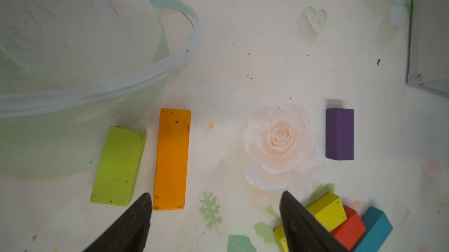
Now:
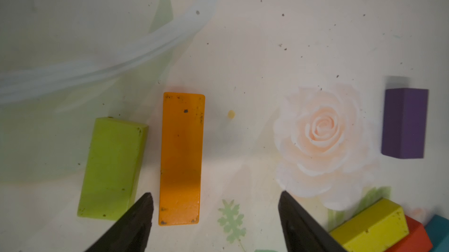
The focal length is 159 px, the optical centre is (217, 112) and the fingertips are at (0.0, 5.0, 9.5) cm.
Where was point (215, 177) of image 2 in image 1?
[198, 174]
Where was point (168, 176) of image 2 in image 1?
[162, 171]
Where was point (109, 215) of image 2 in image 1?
[115, 201]
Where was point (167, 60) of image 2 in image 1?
[163, 84]
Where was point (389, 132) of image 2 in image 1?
[329, 140]
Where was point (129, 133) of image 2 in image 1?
[133, 138]
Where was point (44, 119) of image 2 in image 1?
[66, 126]
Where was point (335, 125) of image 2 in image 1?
[290, 135]
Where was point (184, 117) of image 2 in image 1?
[175, 126]
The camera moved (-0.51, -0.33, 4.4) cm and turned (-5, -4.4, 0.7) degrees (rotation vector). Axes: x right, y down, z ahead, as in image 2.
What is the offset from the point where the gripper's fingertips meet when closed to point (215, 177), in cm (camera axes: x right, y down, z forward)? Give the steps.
Match in image 1: (198, 174)
Lens distortion: small
Corrected for the turn = (198, 174) rotated by (5, 4.4, -0.7) degrees = (211, 158)
Shift in y = 158 - 177 = -19 px
Pixels from centre = 158 - 112 = 46 px
Depth = (focal length * move down - pixels from centre * move ahead) / shift = (159 * (-0.33) - 46 * 4.4) / (-19) = (-52.47 - 202.4) / (-19) = -254.87 / (-19) = 13.4 cm
Right of the camera: about -0.2 cm
Down from the camera: about 5.1 cm
Offset = (right, down, depth) - fingertips = (-0.2, 5.1, 13.4) - (0.0, 5.0, 9.5) = (-0.2, 0.1, 3.9) cm
If I closed now, would that point be between the fingertips? no
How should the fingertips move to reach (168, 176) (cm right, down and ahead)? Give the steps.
Match in image 1: (162, 171)
Lens distortion: small
Corrected for the turn = (162, 171) rotated by (5, 4.4, -0.7) degrees = (177, 155)
Shift in y = 155 - 176 = -21 px
Pixels from centre = 155 - 112 = 43 px
Depth = (focal length * move down - pixels from centre * move ahead) / shift = (159 * (-0.33) - 43 * 4.4) / (-21) = (-52.47 - 189.2) / (-21) = -241.67 / (-21) = 11.5 cm
Right of the camera: about -3.5 cm
Down from the camera: about 4.3 cm
Offset = (right, down, depth) - fingertips = (-3.5, 4.3, 11.5) - (0.0, 5.0, 9.5) = (-3.5, -0.7, 2.0) cm
If I closed now, would that point be between the fingertips? no
